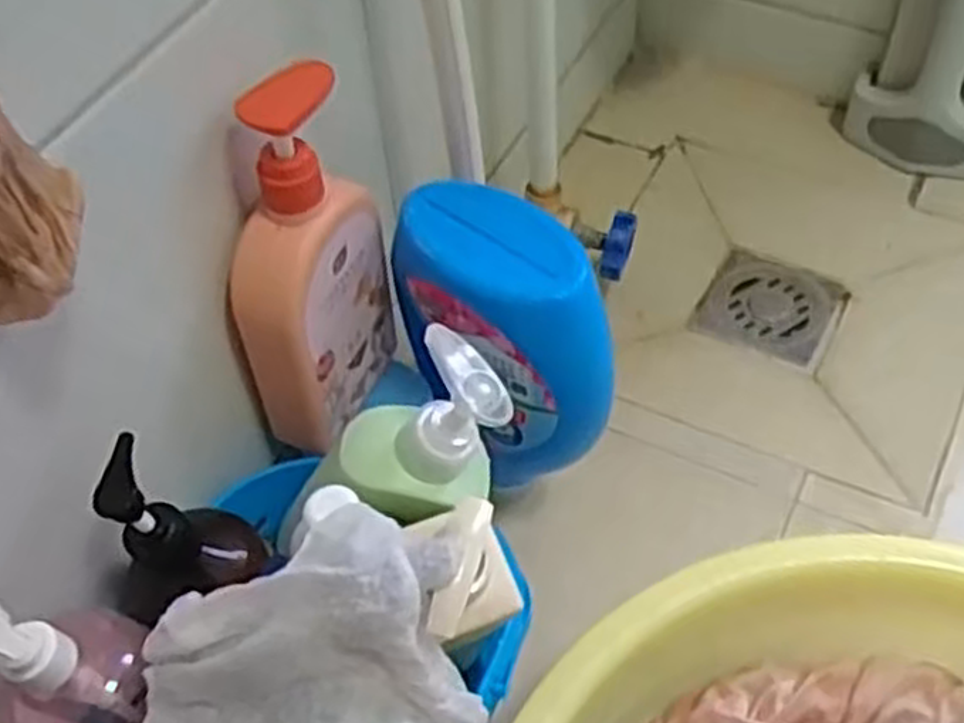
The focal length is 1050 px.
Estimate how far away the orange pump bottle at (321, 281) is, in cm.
57.2
